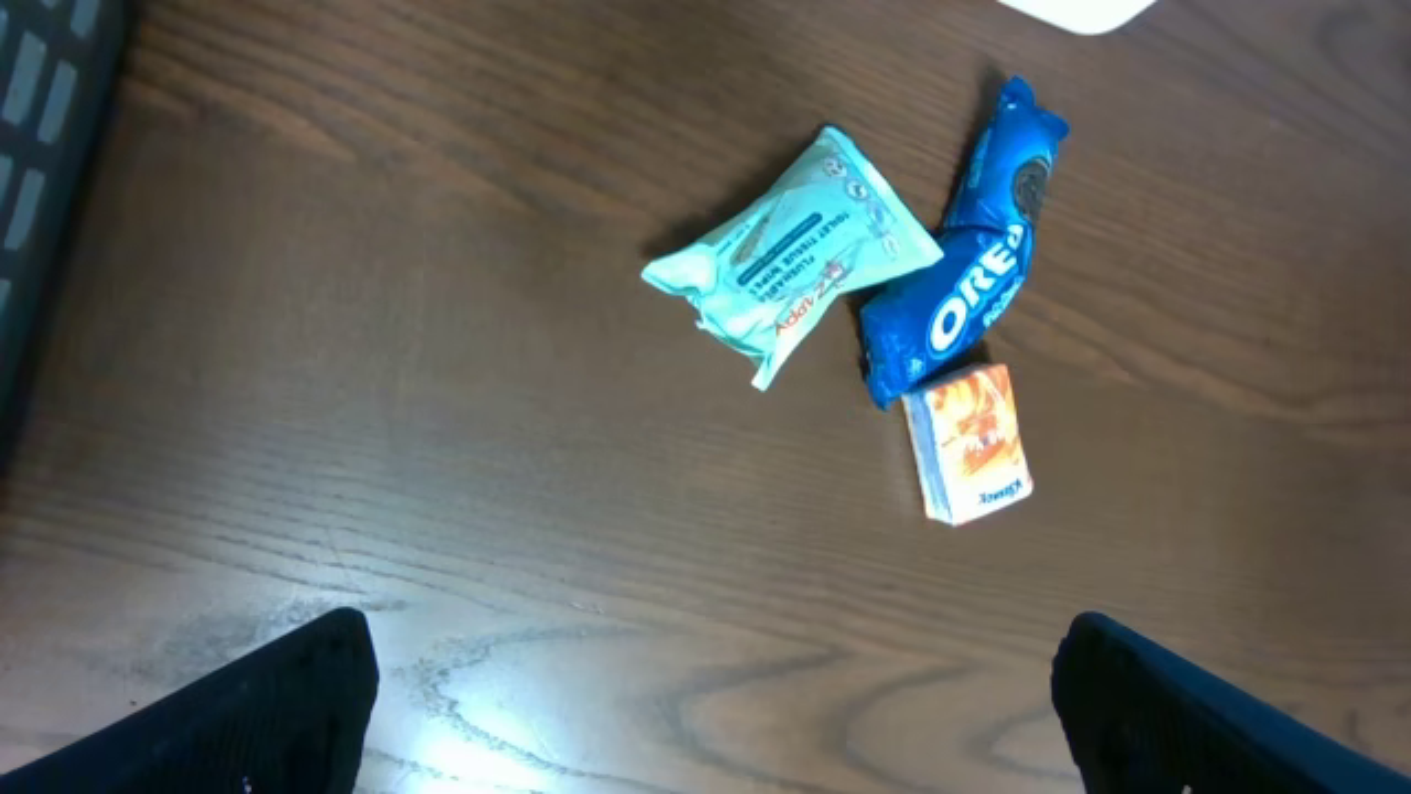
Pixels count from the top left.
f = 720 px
To drag the packet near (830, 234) across to the orange box near (973, 466), does it go up or down in the image?

down

Is the orange box near (973, 466) narrow enough for a parallel gripper with a 1 inch stroke? (Y/N)

N

